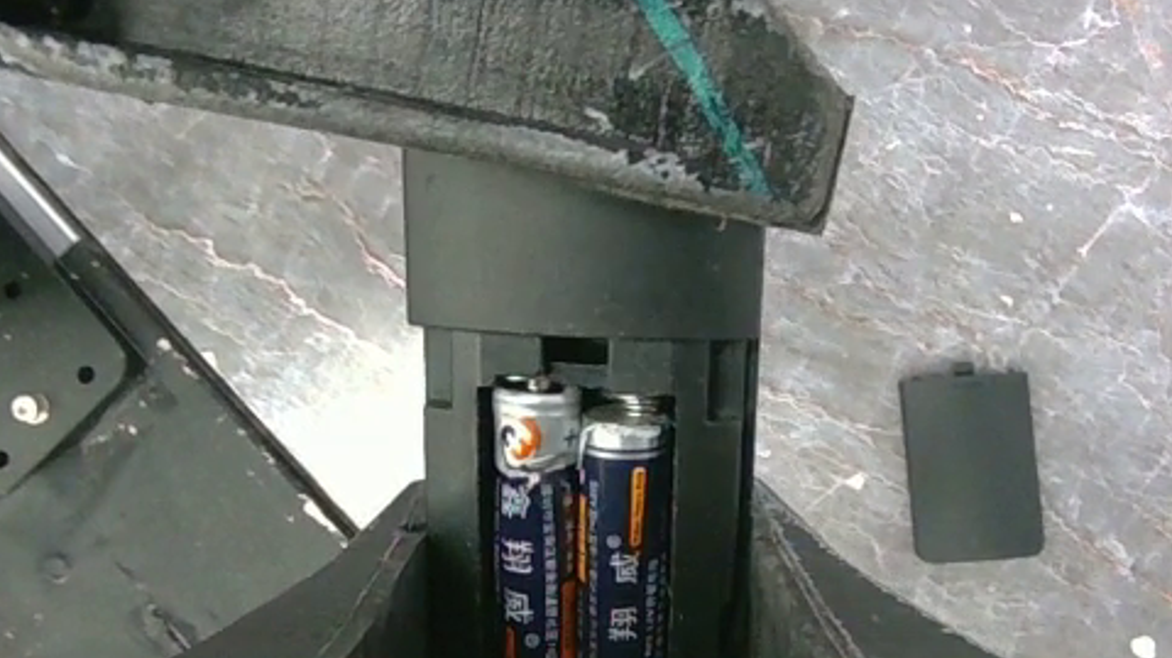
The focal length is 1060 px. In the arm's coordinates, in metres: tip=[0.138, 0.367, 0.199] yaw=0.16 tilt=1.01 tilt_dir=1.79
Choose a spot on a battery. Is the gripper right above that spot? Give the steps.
Battery: pixel (630, 505)
Spot straight below the gripper: (589, 501)
Gap right in the image: about 0.008 m
Gap up in the image: about -0.001 m
Image right, in the arm's axes = (cos(yaw), sin(yaw)) = (cos(0.16), sin(0.16)) = (0.987, 0.159)
Image up, in the arm's axes = (-sin(yaw), cos(yaw)) = (-0.159, 0.987)
Move = gap right * image right + gap up * image up = 0.008 * (0.987, 0.159) + (-0.001) * (-0.159, 0.987) = (0.008, 0.000) m
Goal = tip + move = (0.138, 0.367) + (0.008, 0.000) = (0.146, 0.367) m
Distance to move = sqrt(0.008^2 + 0.000^2) = 0.008 m
Lined up (within 0.02 m)? 0.008 < 0.02, so yes
